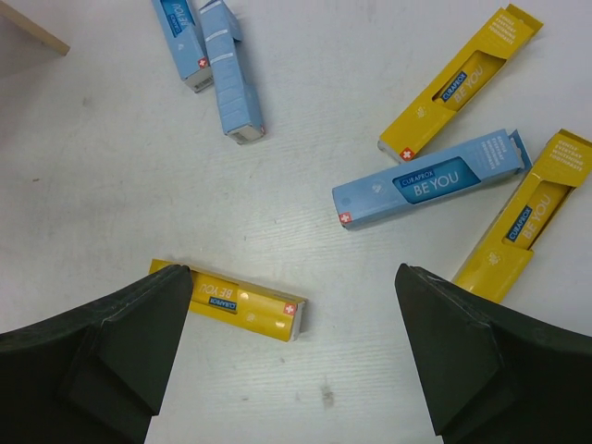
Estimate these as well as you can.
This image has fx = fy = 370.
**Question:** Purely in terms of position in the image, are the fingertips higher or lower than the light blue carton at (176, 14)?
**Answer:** Lower.

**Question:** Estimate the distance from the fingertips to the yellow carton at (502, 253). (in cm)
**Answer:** About 22.2cm.

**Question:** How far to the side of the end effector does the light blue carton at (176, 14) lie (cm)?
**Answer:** Left: 13.9cm.

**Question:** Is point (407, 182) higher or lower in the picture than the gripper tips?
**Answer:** Higher.

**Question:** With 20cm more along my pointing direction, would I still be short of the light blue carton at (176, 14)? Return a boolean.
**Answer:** True

